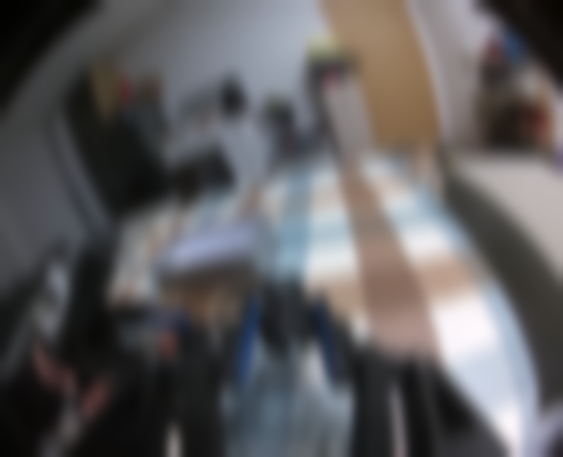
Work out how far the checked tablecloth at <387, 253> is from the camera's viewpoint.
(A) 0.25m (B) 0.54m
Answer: (A) 0.25m
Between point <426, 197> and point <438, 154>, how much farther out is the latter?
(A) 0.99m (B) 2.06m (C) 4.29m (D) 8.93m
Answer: (A) 0.99m
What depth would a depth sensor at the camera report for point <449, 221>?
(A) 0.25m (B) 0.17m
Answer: (A) 0.25m
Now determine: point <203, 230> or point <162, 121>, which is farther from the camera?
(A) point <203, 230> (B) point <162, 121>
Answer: (B) point <162, 121>
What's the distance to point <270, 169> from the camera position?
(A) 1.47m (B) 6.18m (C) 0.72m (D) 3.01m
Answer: (A) 1.47m
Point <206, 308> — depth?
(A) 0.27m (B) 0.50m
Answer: (A) 0.27m
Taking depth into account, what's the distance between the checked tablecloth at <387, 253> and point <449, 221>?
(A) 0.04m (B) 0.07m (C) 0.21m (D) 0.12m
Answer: (D) 0.12m
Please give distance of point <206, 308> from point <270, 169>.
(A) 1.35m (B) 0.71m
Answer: (A) 1.35m
